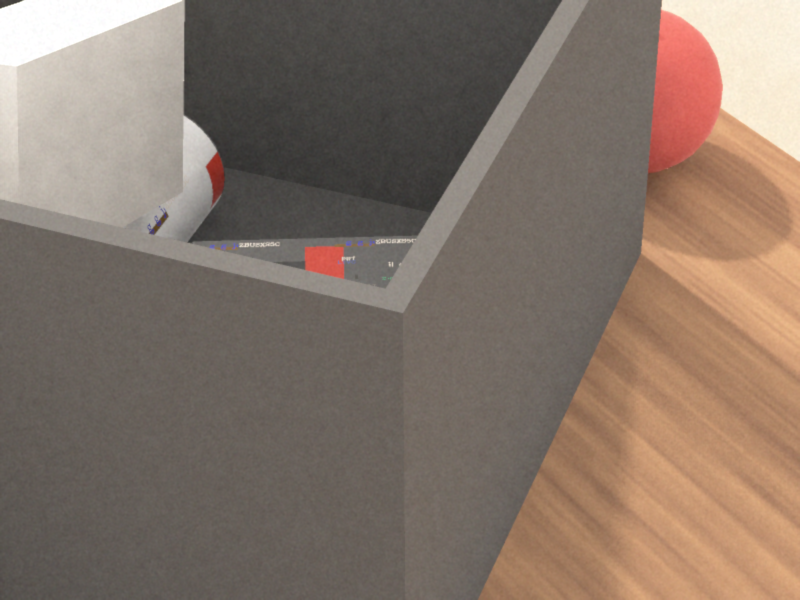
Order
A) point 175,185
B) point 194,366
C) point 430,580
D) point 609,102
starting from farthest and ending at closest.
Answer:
1. point 175,185
2. point 609,102
3. point 430,580
4. point 194,366

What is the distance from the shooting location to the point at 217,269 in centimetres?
52.7

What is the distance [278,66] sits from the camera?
80.8 centimetres

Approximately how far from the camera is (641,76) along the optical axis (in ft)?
2.40

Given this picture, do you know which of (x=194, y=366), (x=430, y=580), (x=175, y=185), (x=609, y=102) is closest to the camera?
(x=194, y=366)

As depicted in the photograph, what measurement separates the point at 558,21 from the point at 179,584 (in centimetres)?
20.2

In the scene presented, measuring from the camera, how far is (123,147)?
2.277ft

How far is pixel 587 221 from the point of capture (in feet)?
2.29

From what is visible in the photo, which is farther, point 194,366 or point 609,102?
point 609,102

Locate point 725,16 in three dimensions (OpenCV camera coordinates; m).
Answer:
(0.177, -0.154, 1.124)

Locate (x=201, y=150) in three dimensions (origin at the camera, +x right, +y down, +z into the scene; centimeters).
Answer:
(-7.5, -5.7, 78.6)

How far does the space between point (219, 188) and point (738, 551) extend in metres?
0.25

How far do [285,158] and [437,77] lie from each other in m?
0.08

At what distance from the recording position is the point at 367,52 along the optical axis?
31.03 inches

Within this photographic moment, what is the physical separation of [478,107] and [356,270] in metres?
0.08

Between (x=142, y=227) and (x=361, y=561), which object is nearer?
(x=361, y=561)

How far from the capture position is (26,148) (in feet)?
2.07

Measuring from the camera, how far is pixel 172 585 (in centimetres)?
61.2

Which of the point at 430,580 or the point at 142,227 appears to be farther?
the point at 142,227

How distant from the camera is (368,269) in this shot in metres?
0.75

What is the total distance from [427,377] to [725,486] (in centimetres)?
19.4

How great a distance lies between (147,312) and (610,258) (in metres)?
0.25

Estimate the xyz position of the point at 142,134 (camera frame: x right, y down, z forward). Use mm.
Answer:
(-88, -57, 706)
